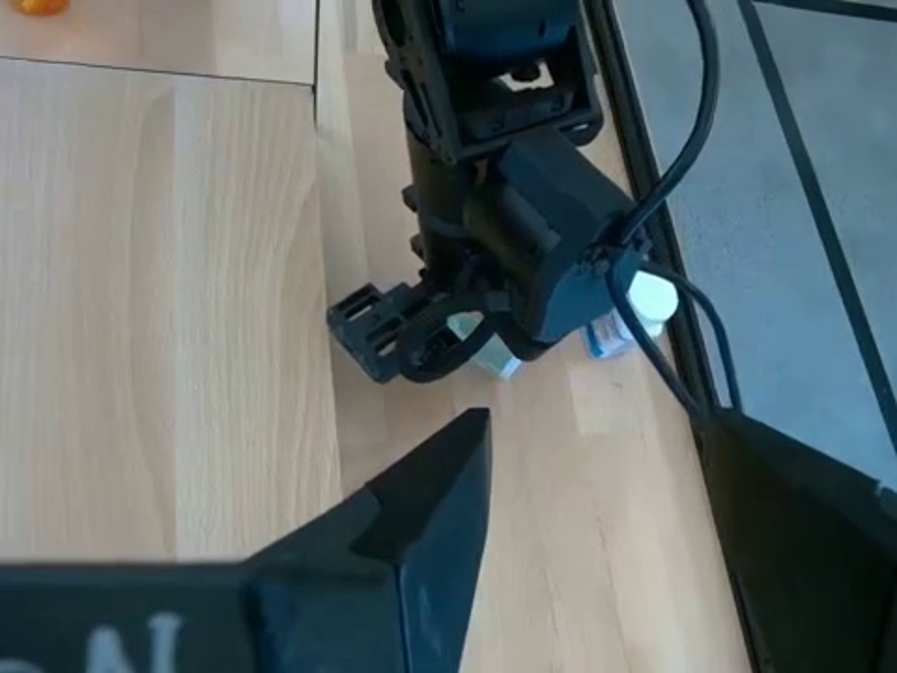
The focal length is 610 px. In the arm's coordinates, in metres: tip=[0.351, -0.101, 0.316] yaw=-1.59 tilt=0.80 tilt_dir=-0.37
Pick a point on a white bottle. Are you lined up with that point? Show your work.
White bottle: pixel (653, 296)
Spot straight below the gripper: (391, 529)
Error right in the image ≈ 0.161 m
Error up in the image ≈ 0.157 m
Image right, in the arm's axes = (cos(yaw), sin(yaw)) = (cos(-1.59), sin(-1.59)) = (-0.019, -1.000)
Image up, in the arm's axes = (-sin(yaw), cos(yaw)) = (1.000, -0.019)
Move = error right · image right + error up · image up = 0.161 · (-0.019, -1.000) + 0.157 · (1.000, -0.019) = (0.154, -0.164) m
Target = tip + move = (0.351, -0.101) + (0.154, -0.164) = (0.505, -0.265) m
Distance to move = √(0.154² + (-0.164)²) = 0.225 m
Lined up (within 0.02 m)? 0.225 ≥ 0.02, so no
